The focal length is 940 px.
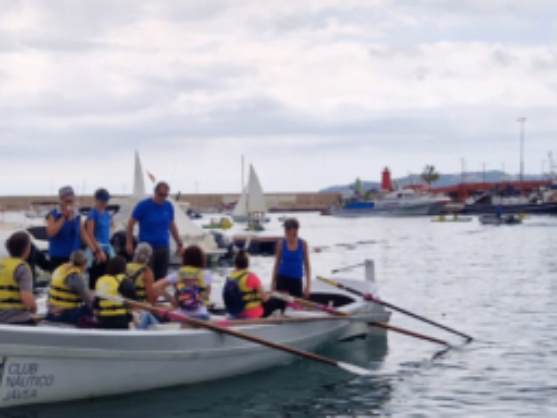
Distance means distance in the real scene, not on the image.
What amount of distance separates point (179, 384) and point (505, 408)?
4115mm

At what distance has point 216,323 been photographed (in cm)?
1286

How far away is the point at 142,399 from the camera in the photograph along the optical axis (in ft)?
39.1

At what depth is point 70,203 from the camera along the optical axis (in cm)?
1247

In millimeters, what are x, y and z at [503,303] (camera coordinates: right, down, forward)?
(5580, 2448, 25088)

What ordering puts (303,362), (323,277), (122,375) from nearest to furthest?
(122,375)
(303,362)
(323,277)

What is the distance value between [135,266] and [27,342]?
261cm

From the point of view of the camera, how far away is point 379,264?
144ft

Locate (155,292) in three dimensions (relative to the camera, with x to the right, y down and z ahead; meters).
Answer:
(-1.72, 1.17, 13.04)

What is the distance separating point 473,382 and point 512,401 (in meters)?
1.47

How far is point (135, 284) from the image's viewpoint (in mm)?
12952

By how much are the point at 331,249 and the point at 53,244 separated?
144ft

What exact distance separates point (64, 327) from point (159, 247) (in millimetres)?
3826

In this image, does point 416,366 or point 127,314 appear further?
point 416,366

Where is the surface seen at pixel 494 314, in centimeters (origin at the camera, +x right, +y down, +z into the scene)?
(486, 246, 2266)

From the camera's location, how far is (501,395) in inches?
513

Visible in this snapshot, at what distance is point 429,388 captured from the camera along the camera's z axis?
13.5m

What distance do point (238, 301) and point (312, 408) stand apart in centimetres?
245

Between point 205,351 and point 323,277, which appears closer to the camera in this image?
point 205,351

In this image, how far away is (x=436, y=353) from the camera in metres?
16.6

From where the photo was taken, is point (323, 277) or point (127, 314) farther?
point (323, 277)

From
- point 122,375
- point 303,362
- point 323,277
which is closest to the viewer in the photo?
point 122,375

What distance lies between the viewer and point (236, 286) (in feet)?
46.1
